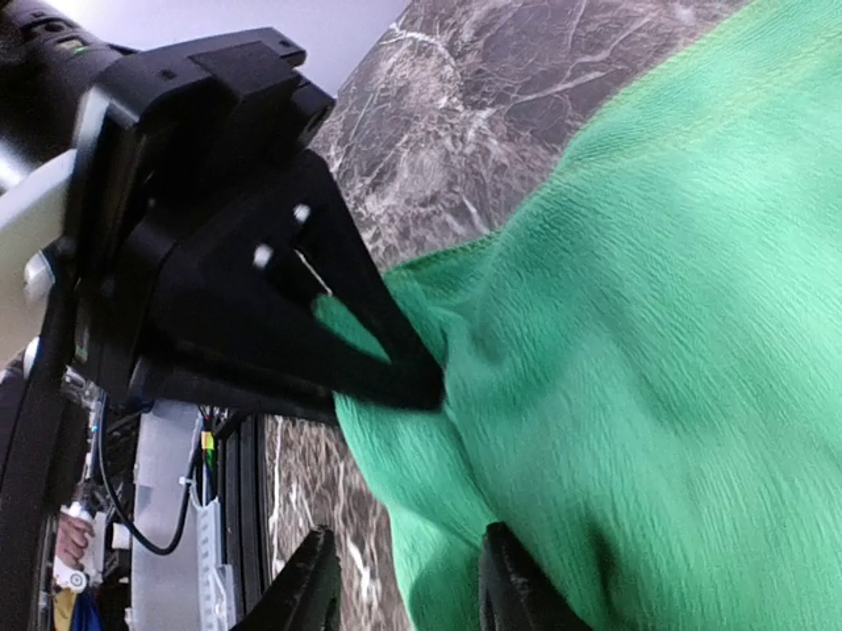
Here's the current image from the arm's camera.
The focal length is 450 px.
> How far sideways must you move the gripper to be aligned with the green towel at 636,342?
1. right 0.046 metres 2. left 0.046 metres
1. right 0.046 metres
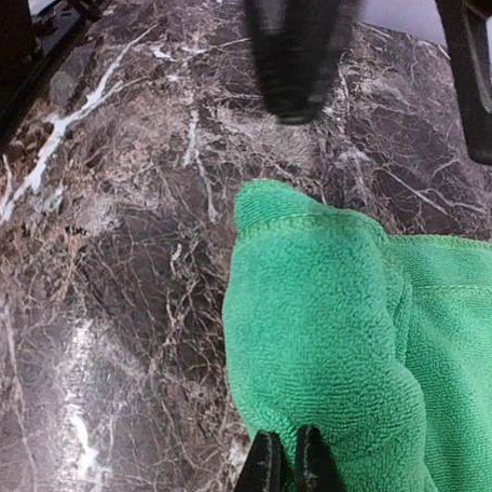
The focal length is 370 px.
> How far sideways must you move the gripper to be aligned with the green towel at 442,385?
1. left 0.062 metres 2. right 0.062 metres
2. right 0.062 metres
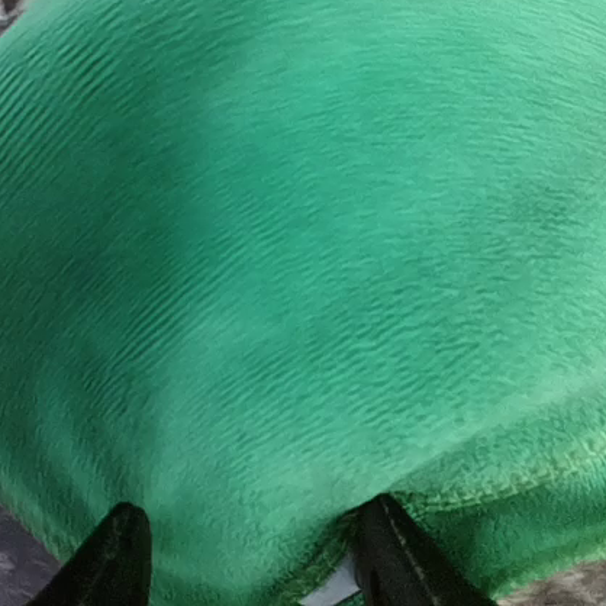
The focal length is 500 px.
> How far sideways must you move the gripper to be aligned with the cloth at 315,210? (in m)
right 0.011 metres
